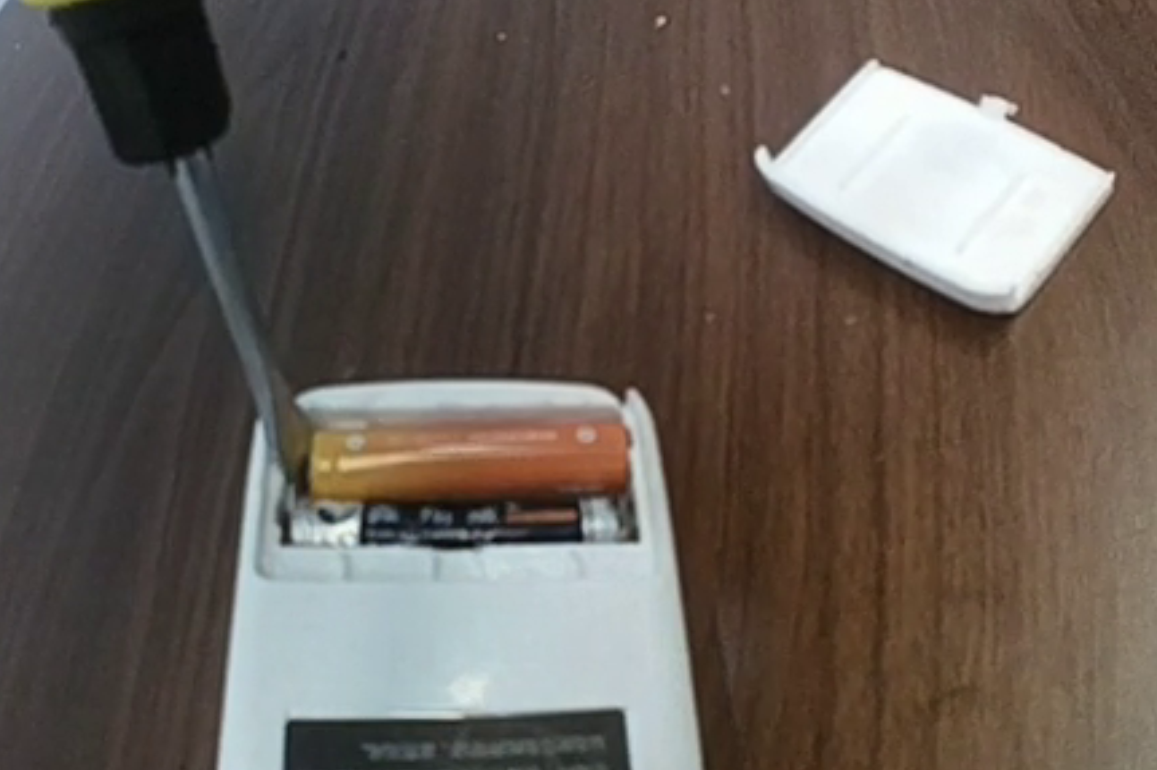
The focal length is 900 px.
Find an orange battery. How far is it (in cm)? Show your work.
Location: (489, 457)
Edges: (312, 458), (626, 458)
Span in pixels = 626 − 312 = 314 px
Physical span ≈ 4.1 cm
Depth = focal length × physical span / span in pixels = 900 × 4.1 / 314 = 11.8 cm
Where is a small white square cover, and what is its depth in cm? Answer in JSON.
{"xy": [965, 202], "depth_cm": 11.7}
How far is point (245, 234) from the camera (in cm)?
21.7
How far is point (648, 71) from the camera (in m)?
0.17
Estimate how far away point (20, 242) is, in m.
0.30
